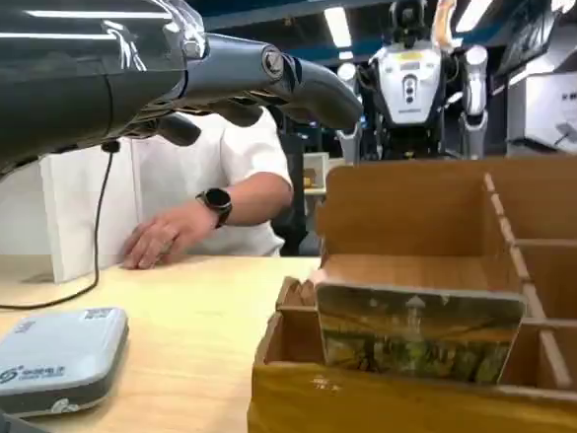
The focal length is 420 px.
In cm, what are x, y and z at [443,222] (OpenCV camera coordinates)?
(9.9, 0.4, 28.3)

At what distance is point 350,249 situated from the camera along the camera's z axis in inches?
11.73

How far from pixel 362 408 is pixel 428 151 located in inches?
82.82

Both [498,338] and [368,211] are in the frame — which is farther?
[368,211]

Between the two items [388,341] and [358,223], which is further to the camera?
[358,223]

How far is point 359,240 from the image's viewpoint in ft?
0.97

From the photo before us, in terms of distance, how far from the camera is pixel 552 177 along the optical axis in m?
0.27

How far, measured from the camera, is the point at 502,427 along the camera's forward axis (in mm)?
134

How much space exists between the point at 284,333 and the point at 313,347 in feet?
0.04

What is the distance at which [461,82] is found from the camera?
204.8cm

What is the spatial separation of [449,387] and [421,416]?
0.01m

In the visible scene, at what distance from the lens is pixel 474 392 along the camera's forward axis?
0.446 feet

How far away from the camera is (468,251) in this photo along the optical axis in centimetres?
28.4

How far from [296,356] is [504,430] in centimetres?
8.0

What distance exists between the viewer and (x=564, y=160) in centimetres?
26.2

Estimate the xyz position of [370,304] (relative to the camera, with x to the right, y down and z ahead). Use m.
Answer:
(0.024, 0.026, 0.126)

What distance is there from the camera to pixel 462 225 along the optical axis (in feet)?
0.92

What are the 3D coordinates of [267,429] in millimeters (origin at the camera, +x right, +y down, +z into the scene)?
(-8, 78, 152)

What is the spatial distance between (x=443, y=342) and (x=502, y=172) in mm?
175

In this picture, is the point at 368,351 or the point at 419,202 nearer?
the point at 368,351
